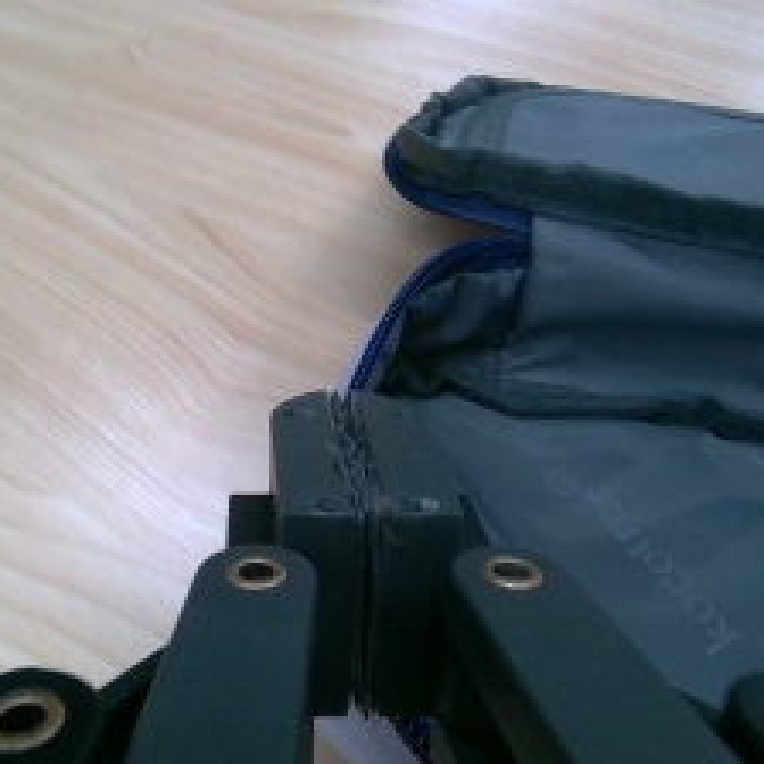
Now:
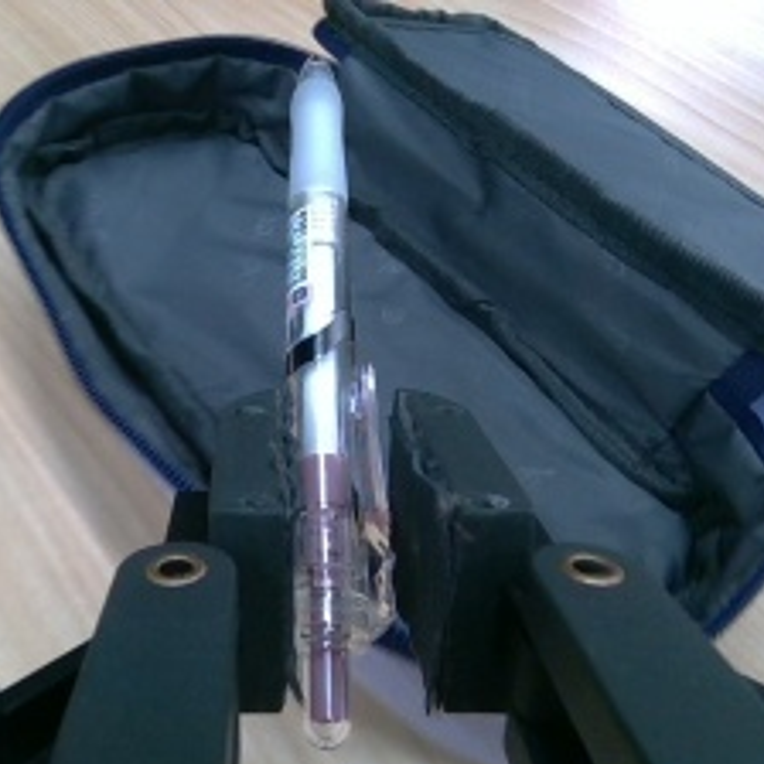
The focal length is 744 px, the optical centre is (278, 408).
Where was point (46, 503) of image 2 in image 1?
out of view
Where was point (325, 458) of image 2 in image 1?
out of view
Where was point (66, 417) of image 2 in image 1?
out of view
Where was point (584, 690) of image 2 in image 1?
on the gripper
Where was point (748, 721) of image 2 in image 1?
on the gripper
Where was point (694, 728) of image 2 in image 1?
on the gripper
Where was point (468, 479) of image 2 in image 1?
on the gripper
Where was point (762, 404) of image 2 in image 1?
out of view
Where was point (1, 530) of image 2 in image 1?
out of view
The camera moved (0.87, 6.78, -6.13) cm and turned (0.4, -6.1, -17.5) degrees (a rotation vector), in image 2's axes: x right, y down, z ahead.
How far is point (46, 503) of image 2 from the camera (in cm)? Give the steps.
In image 1: out of view, so can't triangulate
Depth by eye ~ 18.8 cm
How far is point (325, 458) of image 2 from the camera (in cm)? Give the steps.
In image 1: out of view, so can't triangulate
Depth by eye ~ 10.5 cm
